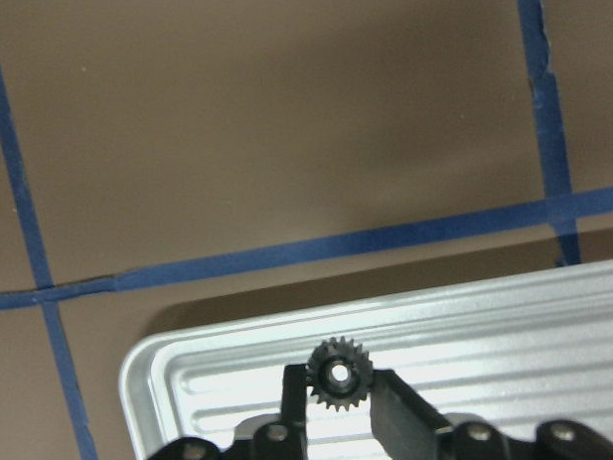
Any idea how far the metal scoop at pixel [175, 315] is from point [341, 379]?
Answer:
Not in the image
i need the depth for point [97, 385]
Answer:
23.6 cm
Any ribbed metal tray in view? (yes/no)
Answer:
Yes
